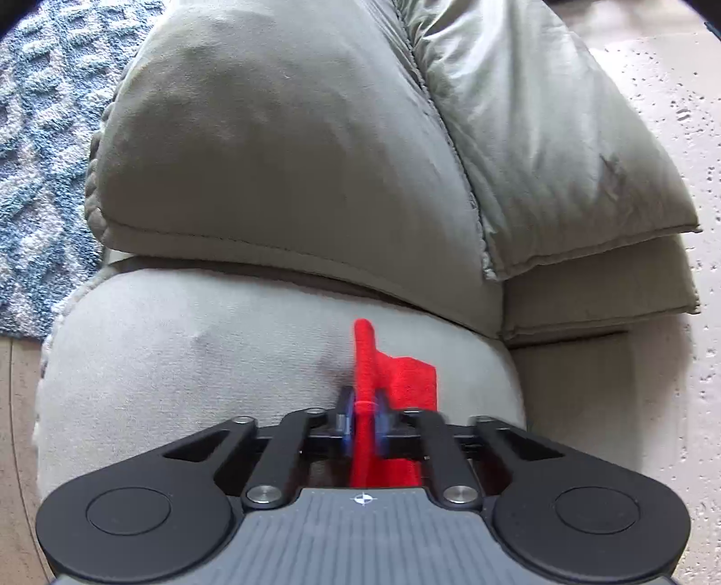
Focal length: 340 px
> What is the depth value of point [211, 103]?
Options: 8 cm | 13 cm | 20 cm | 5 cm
13 cm
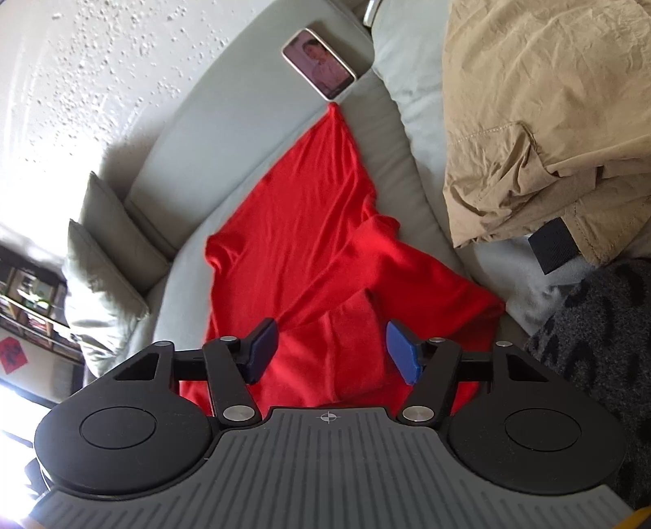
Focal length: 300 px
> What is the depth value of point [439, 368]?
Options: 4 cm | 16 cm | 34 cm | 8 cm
8 cm
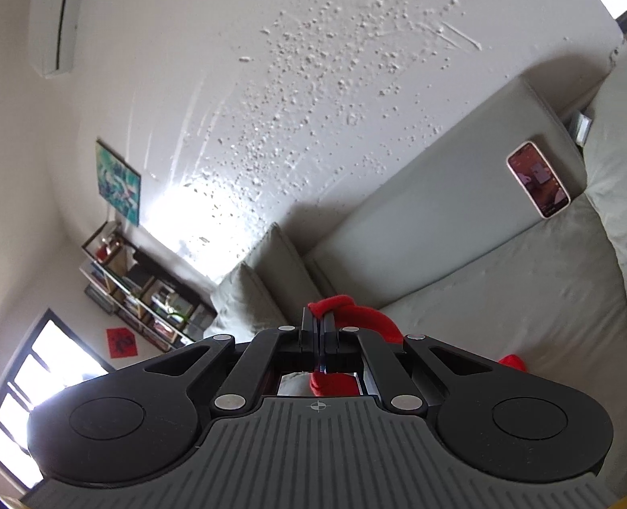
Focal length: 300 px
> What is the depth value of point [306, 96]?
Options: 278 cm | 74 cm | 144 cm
74 cm
